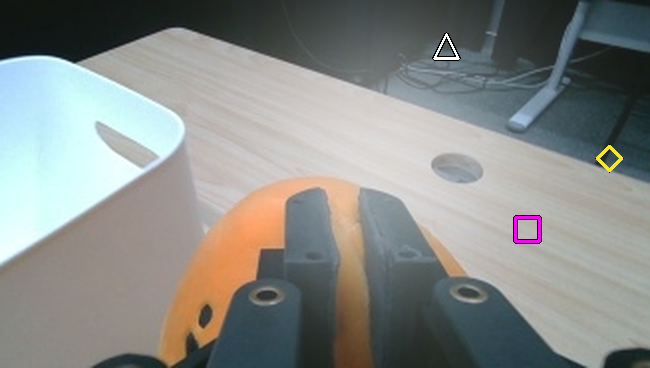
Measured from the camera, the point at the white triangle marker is 7.5 feet away.
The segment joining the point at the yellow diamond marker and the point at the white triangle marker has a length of 3.4 feet.
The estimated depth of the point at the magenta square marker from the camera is 1.2 feet.
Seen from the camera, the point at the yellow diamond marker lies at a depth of 5.1 feet.
